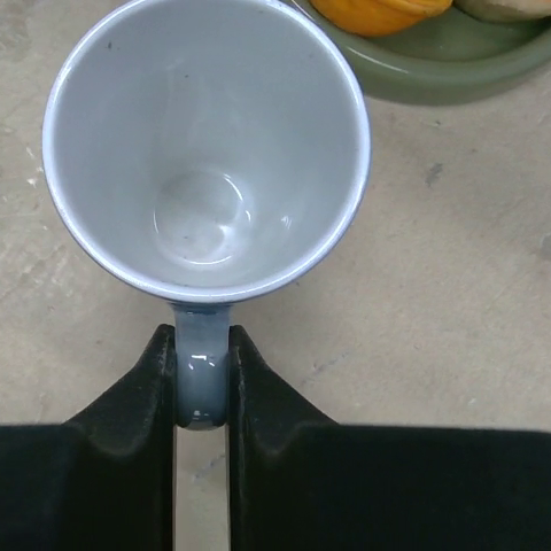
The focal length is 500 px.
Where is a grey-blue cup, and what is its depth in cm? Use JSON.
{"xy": [207, 132], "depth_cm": 13.8}
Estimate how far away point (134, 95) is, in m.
0.121
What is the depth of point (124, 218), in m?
0.132
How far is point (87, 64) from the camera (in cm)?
10.6
